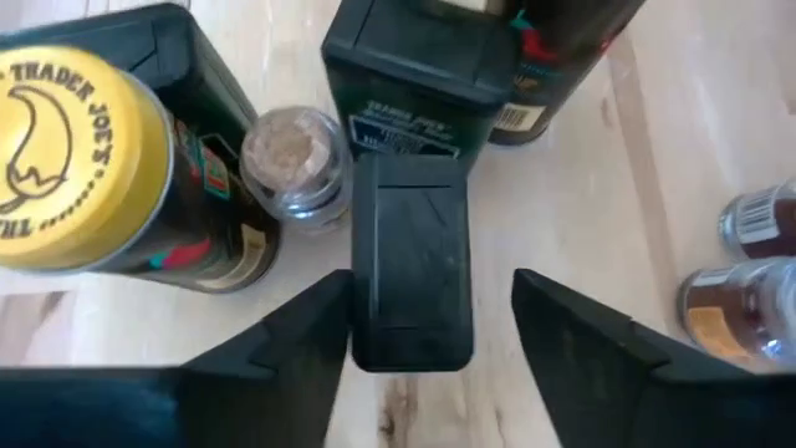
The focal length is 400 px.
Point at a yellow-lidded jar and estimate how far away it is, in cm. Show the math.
Position in the image: (83, 135)
Edges: (85, 52), (85, 265)
Size in pixels = 265 - 52 = 213 px
Real size ≈ 4.5 cm
Distance = focal length · real size / size in pixels = 400 · 4.5 / 213 = 8.5 cm
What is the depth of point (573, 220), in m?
0.189
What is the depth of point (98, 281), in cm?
18.1
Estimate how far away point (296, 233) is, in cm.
18.7
